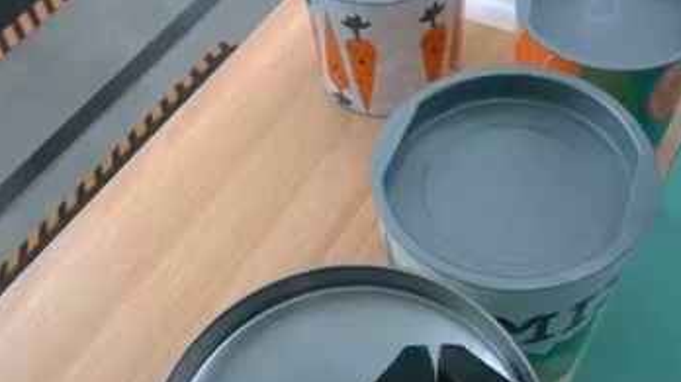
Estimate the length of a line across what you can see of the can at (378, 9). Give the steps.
Actual span ≈ 5.7 cm
Endpoints: (308, 9), (460, 9)
Span in the image = 460 − 308 = 152 px
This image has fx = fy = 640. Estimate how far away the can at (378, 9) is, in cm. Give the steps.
Distance = focal length × actual span ÷ span in the image = 640 × 5.7 ÷ 152 = 24.0 cm
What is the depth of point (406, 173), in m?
0.151
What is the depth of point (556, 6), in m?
0.215
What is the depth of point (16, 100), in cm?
170.3
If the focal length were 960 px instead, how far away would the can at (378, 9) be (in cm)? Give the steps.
Distance = focal length × actual span ÷ span in the image = 960 × 5.7 ÷ 152 = 36.0 cm
